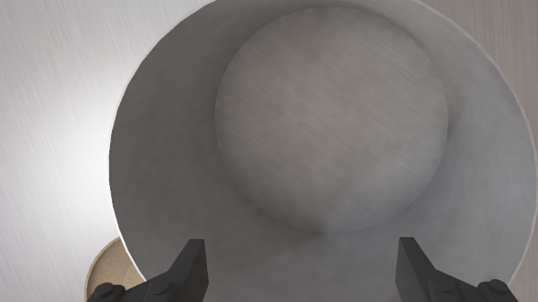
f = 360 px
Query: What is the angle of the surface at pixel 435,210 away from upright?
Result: 1°
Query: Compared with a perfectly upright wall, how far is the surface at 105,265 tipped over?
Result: 59°
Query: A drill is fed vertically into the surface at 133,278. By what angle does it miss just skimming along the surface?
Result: 90°
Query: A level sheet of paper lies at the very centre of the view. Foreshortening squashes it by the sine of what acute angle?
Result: 68°
